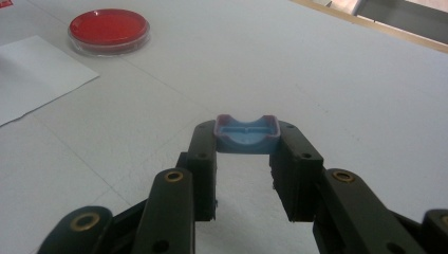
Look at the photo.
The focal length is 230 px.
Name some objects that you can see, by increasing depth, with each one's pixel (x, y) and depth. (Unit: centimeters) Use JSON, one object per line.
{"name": "white paper sheet", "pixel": [34, 73], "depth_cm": 19.9}
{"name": "red petri dish", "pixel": [108, 31], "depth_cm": 23.5}

